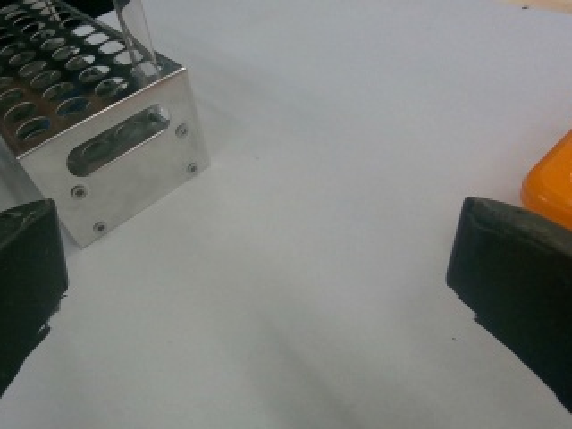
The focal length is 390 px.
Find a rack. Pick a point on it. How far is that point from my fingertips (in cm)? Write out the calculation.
Where the fingertips would meet: pixel (259, 237), depth ≈ 11.2 cm
Rack: pixel (108, 115), depth ≈ 20.2 cm
Ahead = object depth − fingertip depth = 20.2 − 11.2 = 9.0 cm
Right of the fingertips ≈ -7.2 cm
Down from the fingertips ≈ -5.8 cm
Straight-line distance = √(ahead² + right² + down²) = √(9.0² + (-7.2)² + (-5.8)²) = 12.9 cm
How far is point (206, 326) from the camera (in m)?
0.190
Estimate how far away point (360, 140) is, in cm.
26.0
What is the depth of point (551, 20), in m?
0.316
